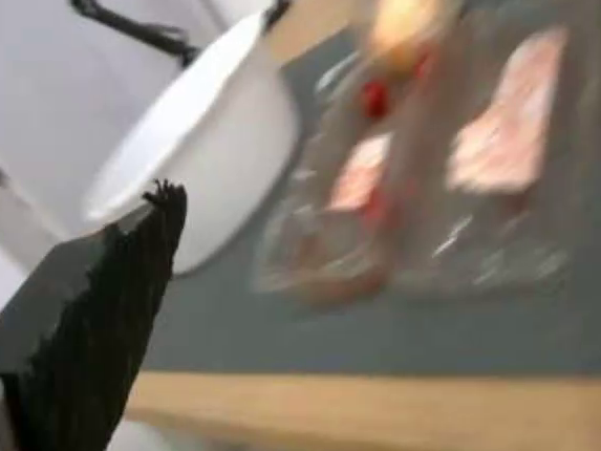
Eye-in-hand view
- Let me check the distance from the surface at (510, 48) to the surface at (335, 292).
- 183 millimetres
- How far do you reckon the surface at (277, 410) is from the surface at (259, 266)?
- 130 millimetres
- does the surface at (259, 266) sit closer to the lens than the surface at (453, 312) does
- no
- Need the camera-distance difference: the surface at (28, 12) minus the surface at (510, 48).
- 833 millimetres
- I want to know how far the surface at (335, 292) is from the camera.
- 334 millimetres
